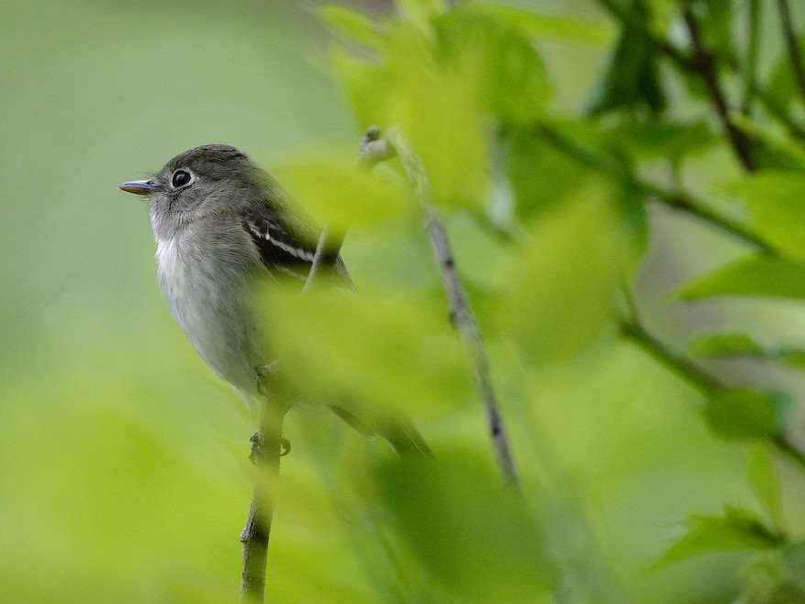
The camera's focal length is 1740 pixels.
- Along the viewing direction, how far away is the brown branch at column 714, row 90? Reply in plain English.
- Looks like 0.489 meters.
- How far away does the spot at column 502, row 528 sit from the point where this was shot? Reply in plain English.
- 0.253 meters or so.
- Need the closer of the spot at column 60, row 463 and the spot at column 649, row 101 to the camera. Reply in plain English.
- The closer one is the spot at column 60, row 463.
- Depth of the spot at column 195, row 518 from the viewer? Reply in plain English.
- 0.392 meters.
- how far the brown branch at column 714, row 90 from the spot at column 649, row 101
Reply in plain English.
- It comes to 0.024 meters.
- In the actual world, the spot at column 60, row 463 is how far from the spot at column 195, row 518? Reply in plain English.
- Close to 0.046 meters.
